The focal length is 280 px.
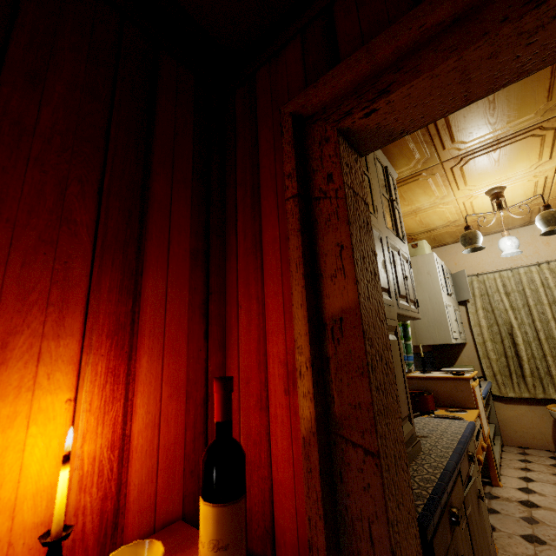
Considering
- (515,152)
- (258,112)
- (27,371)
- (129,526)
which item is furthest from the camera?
(515,152)

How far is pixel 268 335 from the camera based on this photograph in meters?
1.12

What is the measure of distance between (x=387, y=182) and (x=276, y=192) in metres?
1.34

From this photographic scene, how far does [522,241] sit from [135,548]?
523 centimetres

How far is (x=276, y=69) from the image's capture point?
1.37 meters

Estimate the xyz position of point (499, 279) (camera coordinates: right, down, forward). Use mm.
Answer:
(3187, 19, 4008)

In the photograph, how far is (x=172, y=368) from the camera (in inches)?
41.3

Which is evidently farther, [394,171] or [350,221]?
[394,171]

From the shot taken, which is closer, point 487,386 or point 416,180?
point 416,180

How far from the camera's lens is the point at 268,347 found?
111cm

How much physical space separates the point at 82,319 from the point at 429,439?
1.89 metres

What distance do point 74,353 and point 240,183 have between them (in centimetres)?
100

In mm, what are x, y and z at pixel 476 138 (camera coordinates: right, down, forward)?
(1591, -1118, 2229)

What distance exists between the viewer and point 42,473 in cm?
72

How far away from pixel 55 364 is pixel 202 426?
1.86 feet

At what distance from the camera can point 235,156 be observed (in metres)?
1.47

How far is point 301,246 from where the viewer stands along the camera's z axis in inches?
36.9

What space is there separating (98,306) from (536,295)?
4.95 meters

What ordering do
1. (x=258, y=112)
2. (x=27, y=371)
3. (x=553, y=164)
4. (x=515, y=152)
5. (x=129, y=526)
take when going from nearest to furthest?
(x=27, y=371)
(x=129, y=526)
(x=258, y=112)
(x=515, y=152)
(x=553, y=164)

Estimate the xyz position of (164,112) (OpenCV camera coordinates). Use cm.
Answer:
(-52, -75, 127)

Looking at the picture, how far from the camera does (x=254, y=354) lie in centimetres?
115

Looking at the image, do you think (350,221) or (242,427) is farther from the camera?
(242,427)

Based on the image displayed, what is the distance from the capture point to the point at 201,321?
3.91ft
